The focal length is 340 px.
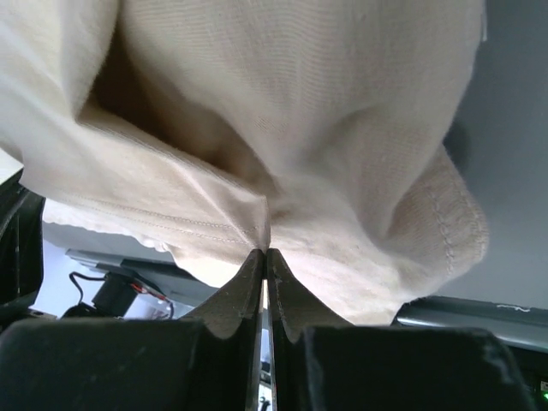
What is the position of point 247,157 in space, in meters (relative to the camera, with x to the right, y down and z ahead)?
(-0.010, -0.019, 0.127)

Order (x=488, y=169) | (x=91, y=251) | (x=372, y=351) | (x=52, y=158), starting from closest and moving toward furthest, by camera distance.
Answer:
(x=372, y=351)
(x=488, y=169)
(x=52, y=158)
(x=91, y=251)

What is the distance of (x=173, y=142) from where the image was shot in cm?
13.4

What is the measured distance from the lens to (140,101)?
12.1 cm

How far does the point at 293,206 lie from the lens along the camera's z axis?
5.56 inches

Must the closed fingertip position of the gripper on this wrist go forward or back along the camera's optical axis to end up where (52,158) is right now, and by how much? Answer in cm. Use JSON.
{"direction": "forward", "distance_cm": 3.5}

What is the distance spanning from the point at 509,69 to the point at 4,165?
0.250 metres

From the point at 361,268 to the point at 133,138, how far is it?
4.64 inches

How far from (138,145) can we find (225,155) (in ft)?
0.116

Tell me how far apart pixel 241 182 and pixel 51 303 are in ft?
2.870

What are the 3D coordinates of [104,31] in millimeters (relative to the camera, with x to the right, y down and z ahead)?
(-46, -48, 89)

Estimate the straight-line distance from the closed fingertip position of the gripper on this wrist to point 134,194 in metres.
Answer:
0.080

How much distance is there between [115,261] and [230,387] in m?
0.589

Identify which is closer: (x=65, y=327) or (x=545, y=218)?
(x=65, y=327)

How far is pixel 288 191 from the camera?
0.431ft

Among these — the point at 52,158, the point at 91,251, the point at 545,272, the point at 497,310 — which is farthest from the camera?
the point at 91,251

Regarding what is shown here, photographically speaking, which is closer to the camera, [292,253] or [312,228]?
[312,228]

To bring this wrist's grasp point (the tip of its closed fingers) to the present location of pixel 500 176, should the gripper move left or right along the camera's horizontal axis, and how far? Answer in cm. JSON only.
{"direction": "right", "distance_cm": 6.6}

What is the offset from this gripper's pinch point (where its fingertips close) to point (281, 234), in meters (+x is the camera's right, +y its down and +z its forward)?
(0.007, -0.008, 0.012)

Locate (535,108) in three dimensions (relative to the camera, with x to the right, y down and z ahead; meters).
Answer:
(0.057, -0.022, 0.072)

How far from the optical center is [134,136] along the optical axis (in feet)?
0.419

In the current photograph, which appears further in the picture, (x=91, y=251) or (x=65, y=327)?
(x=91, y=251)

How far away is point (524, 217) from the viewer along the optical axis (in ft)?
0.327

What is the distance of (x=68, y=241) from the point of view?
653 millimetres

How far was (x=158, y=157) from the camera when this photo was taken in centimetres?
13.9

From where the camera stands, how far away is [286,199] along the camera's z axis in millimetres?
139

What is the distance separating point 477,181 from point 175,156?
103mm
